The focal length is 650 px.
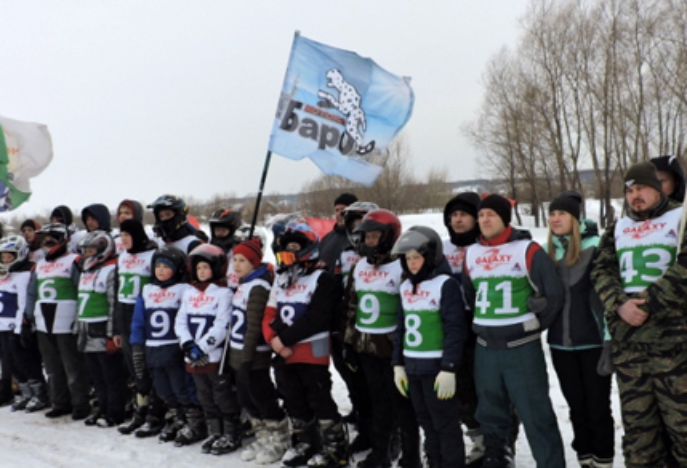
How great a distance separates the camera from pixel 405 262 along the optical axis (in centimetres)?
559

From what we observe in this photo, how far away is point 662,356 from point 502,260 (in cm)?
135

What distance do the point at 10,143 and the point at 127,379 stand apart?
212 inches

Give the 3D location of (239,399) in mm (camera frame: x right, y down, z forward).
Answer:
(-1040, 1688, 6756)

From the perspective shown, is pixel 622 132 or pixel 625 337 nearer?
pixel 625 337

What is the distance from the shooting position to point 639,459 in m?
4.58

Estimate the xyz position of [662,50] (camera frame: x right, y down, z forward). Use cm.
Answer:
(1380, -792, 2716)

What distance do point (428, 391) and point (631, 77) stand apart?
27.8 m

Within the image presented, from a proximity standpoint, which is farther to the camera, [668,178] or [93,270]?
[93,270]

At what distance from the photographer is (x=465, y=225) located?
546 cm

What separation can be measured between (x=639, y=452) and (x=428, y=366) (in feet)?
5.58

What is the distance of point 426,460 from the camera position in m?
5.60

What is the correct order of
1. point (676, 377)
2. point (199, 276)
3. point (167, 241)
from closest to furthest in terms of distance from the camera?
point (676, 377)
point (199, 276)
point (167, 241)

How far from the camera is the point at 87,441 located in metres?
7.44

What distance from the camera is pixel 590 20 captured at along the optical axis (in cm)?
2951

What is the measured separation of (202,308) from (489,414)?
3167 millimetres

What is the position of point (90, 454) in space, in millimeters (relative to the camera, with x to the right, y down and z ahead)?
(-2584, 2271, 6971)

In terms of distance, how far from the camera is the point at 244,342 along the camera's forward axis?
6.41 metres

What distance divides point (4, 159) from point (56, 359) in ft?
13.3

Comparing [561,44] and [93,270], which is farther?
[561,44]

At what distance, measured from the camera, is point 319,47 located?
303 inches

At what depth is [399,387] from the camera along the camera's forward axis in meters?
5.50

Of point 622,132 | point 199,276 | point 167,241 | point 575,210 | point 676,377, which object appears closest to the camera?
point 676,377
